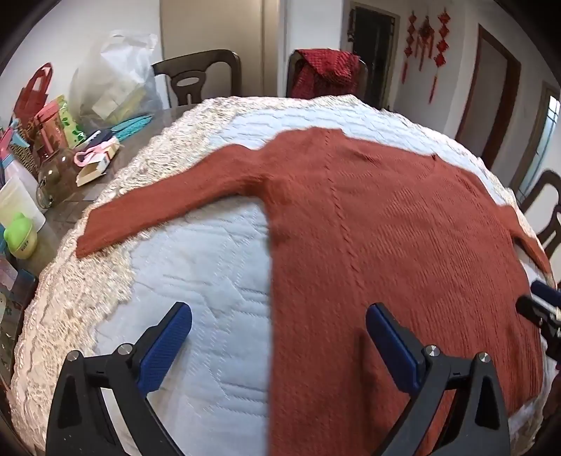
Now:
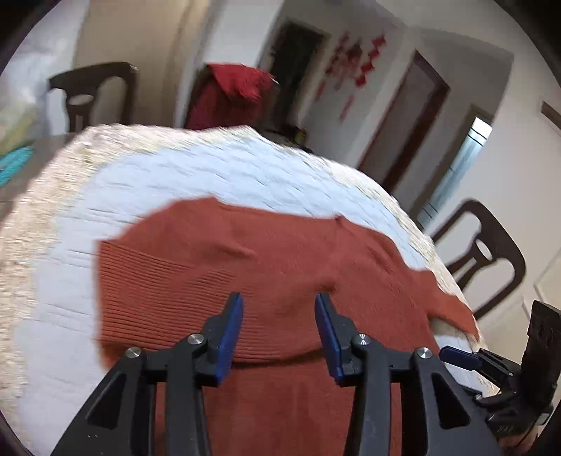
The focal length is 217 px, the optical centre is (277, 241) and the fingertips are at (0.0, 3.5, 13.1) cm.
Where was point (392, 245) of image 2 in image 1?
[478, 181]
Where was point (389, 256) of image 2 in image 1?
[476, 188]
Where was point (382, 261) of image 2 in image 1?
[471, 188]
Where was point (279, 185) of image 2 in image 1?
[384, 132]
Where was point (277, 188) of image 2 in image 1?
[383, 133]
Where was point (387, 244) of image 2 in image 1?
[475, 179]
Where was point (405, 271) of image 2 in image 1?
[490, 200]
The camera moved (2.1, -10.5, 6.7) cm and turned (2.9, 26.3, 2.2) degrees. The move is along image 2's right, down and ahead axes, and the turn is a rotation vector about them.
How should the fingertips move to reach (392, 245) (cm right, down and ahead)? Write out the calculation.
Same point in image 1: (478, 181)
Lens distortion: too large to triangulate
Estimated depth ≈ 30.5 cm
Right of the camera ≈ 18.0 cm
Down from the camera ≈ 0.7 cm
From the fingertips = (right, down, depth) − fingertips = (18.0, 0.7, 30.5) − (0.0, 3.5, 13.1) = (18.0, -2.8, 17.4) cm
Between the fingers? no
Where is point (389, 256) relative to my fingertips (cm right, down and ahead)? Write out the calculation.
Same point in image 1: (476, 188)
Lens distortion: too large to triangulate
Estimated depth ≈ 28.9 cm
Right of the camera ≈ 16.5 cm
Down from the camera ≈ 2.3 cm
From the fingertips = (right, down, depth) − fingertips = (16.5, 2.3, 28.9) − (0.0, 3.5, 13.1) = (16.5, -1.2, 15.8) cm
Between the fingers? no
